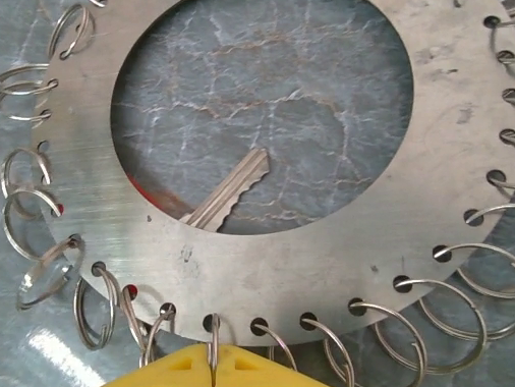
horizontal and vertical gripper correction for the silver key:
left 0.3 cm / up 2.3 cm
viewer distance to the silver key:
11.3 cm
